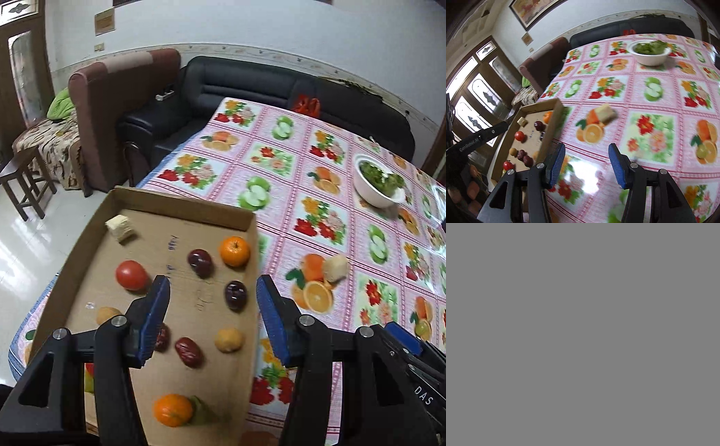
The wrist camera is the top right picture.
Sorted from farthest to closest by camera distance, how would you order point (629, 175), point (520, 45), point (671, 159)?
point (520, 45)
point (671, 159)
point (629, 175)

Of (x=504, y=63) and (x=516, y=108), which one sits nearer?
(x=516, y=108)

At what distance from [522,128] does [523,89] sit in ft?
8.292

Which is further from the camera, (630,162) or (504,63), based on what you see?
(504,63)

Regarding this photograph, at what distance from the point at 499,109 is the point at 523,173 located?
10.613ft

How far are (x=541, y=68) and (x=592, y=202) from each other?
58.51 inches

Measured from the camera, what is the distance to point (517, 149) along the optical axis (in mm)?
273

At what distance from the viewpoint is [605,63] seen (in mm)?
368

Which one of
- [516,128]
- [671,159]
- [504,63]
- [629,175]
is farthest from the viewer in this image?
[504,63]

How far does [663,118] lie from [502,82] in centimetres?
338.9

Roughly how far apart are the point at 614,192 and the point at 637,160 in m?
0.061

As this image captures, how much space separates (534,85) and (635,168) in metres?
1.521

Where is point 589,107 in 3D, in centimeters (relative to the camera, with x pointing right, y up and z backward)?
(0.9, 2.6, -26.4)

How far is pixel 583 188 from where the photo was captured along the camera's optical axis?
0.150m

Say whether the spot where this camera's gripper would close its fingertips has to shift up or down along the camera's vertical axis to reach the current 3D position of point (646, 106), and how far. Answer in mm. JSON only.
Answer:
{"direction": "up", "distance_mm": 62}

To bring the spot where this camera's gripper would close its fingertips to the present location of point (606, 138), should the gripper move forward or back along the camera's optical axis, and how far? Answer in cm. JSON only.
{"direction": "forward", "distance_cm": 6.6}

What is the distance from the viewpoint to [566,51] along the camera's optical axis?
59.17 inches

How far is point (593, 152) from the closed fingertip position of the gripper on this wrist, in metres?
0.065

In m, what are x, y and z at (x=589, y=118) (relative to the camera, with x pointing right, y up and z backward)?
(0.008, 0.000, -0.242)

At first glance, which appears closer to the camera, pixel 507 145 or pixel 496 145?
pixel 507 145

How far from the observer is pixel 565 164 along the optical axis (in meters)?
0.193

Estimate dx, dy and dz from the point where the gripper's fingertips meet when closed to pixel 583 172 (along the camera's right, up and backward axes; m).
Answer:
(-0.005, -0.060, -0.040)

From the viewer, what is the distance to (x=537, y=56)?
3.679 ft

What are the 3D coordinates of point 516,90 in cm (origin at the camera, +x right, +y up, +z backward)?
(-214.2, 85.4, -267.2)

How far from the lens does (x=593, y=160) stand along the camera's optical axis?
0.177m

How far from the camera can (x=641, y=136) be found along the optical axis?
0.165 meters

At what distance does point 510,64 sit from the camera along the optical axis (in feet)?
7.490
